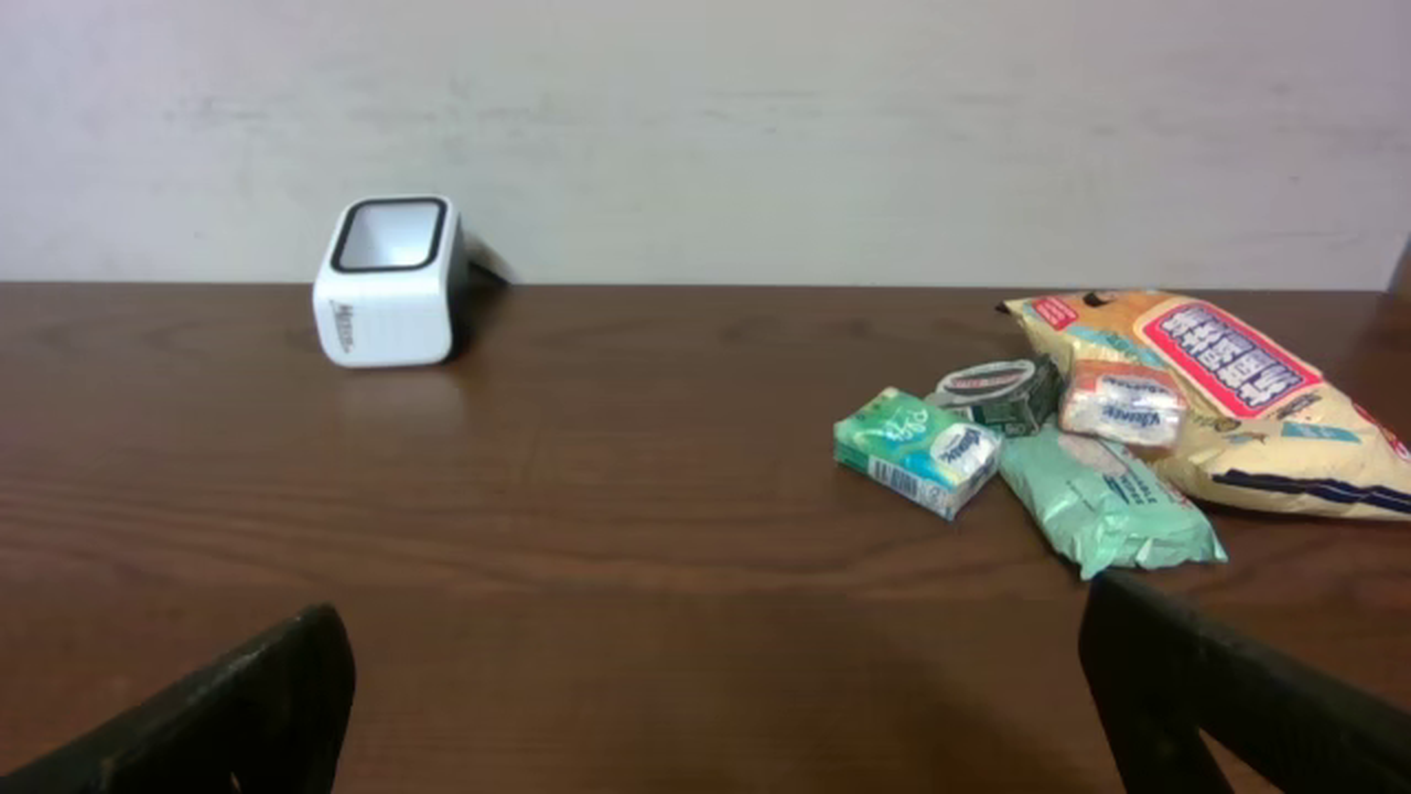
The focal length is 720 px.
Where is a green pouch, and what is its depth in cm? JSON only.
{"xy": [1107, 506], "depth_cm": 32.5}
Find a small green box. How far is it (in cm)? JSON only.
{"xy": [920, 451], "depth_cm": 36.7}
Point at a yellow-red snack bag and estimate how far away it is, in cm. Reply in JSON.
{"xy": [1235, 398], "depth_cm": 37.9}
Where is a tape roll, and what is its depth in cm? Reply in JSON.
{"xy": [997, 393], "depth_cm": 39.9}
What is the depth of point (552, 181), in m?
0.556
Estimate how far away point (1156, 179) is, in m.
0.548
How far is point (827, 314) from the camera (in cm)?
56.1
